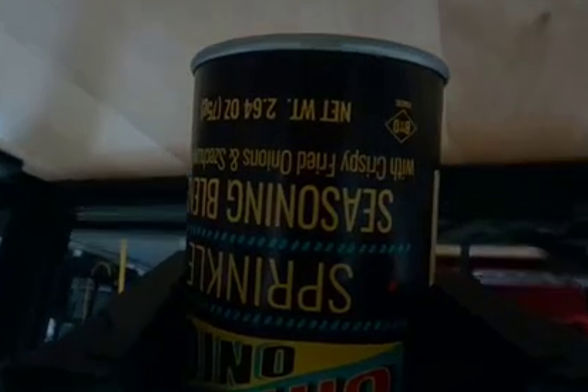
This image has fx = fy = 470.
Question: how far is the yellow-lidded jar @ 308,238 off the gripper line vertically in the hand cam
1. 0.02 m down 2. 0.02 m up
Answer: 2.

